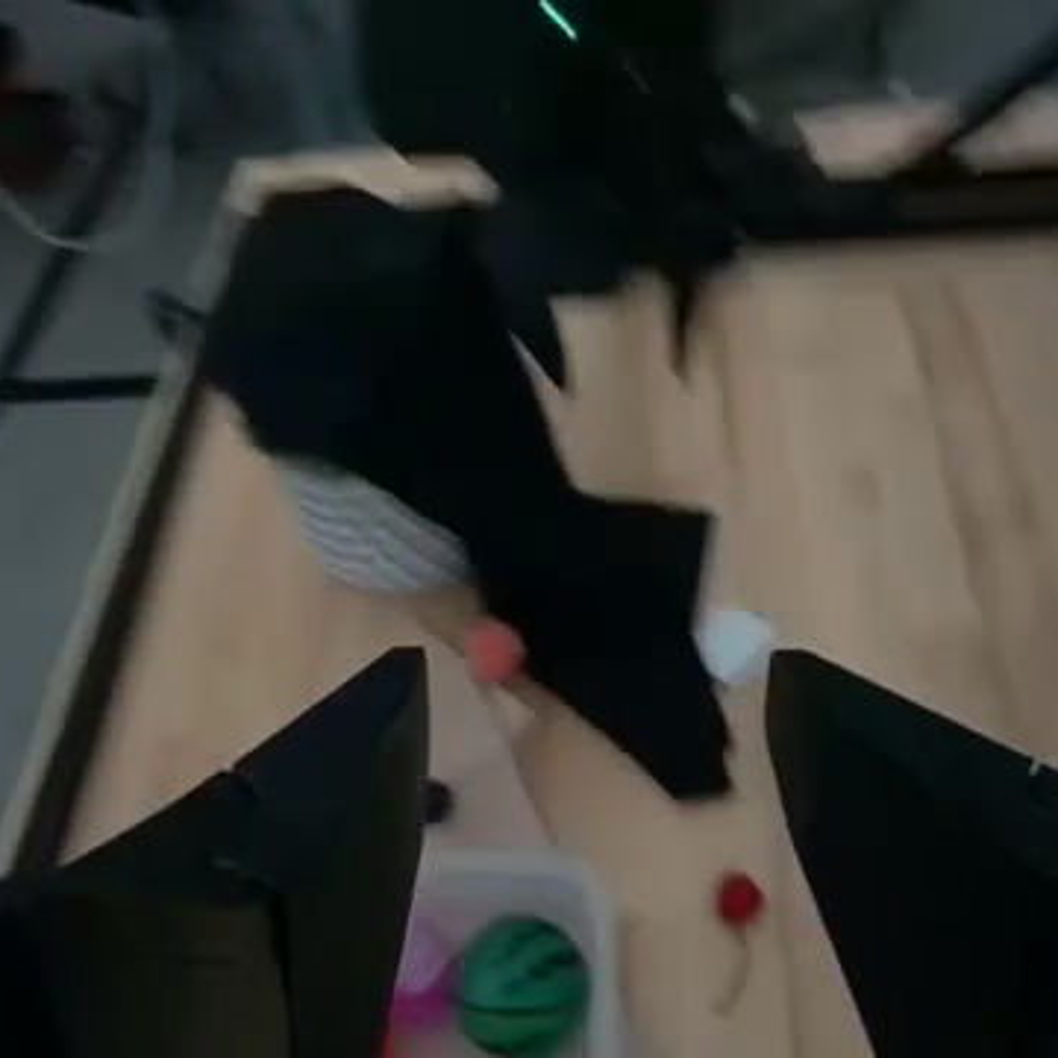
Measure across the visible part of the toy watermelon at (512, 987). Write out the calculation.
Physical size ≈ 5.7 cm
Opposite edges: (459, 987), (589, 987)
Size in pixels = 589 − 459 = 130 px
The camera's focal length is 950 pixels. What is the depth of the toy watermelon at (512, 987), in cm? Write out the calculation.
Depth = focal length × physical size ÷ size in pixels = 950 × 5.7 ÷ 130 = 41.7 cm
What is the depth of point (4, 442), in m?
2.04
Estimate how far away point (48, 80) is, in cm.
301.1
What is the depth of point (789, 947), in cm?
46.2
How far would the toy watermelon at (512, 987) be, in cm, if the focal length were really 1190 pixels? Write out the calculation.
Depth = focal length × physical size ÷ size in pixels = 1190 × 5.7 ÷ 130 = 52.2 cm
